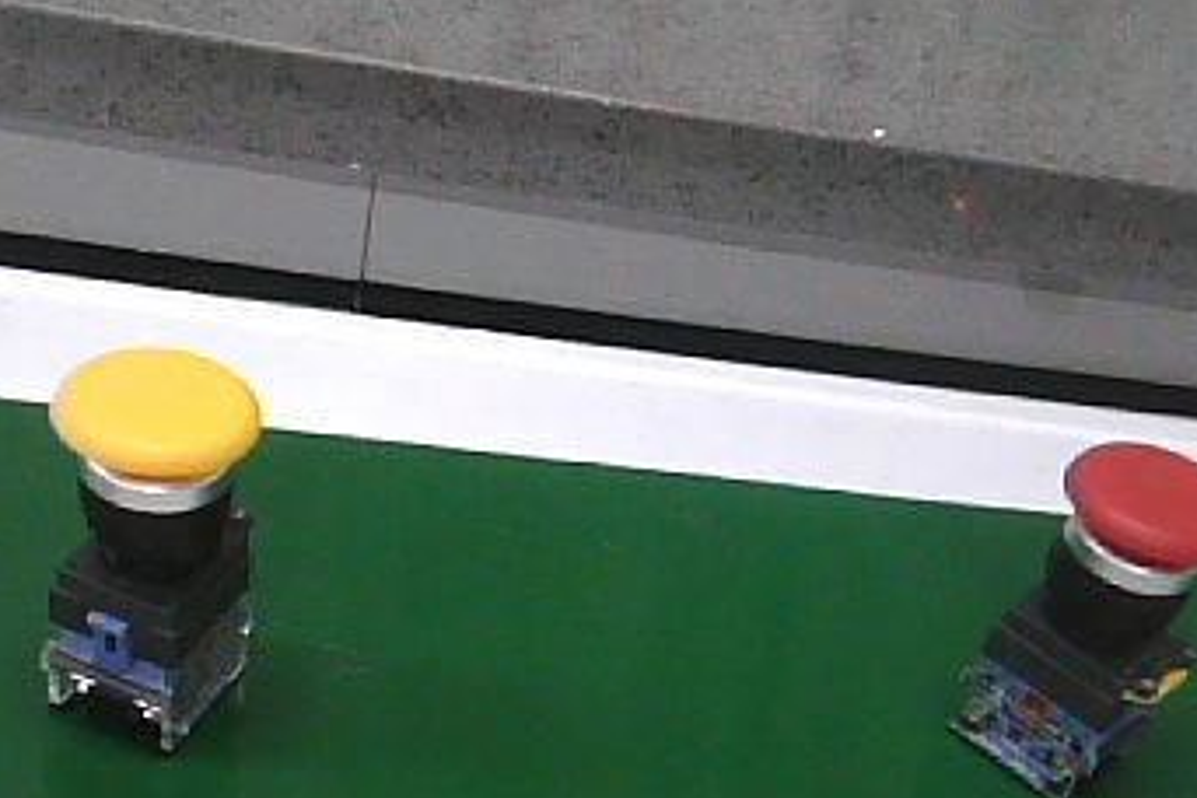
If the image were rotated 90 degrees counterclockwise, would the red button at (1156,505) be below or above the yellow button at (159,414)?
above
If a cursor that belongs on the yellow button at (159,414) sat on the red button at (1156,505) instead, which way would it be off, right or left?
right
